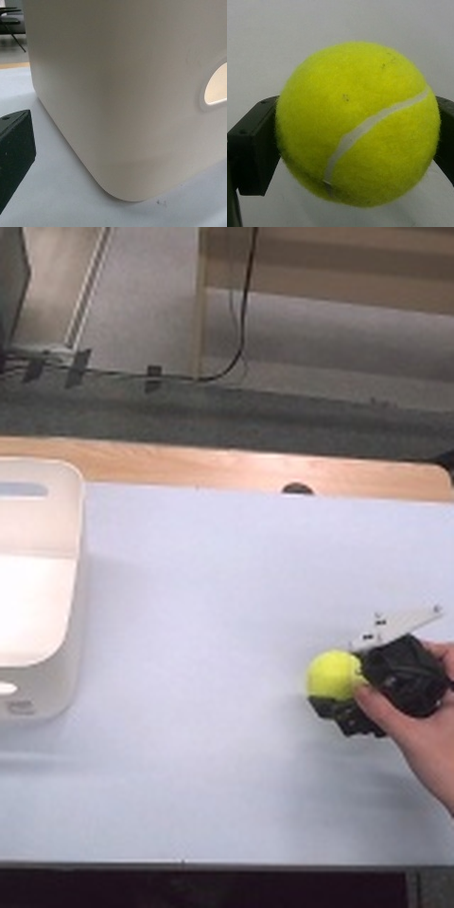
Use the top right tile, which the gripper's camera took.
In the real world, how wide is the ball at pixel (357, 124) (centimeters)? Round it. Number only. 6
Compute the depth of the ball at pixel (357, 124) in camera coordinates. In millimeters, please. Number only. 64
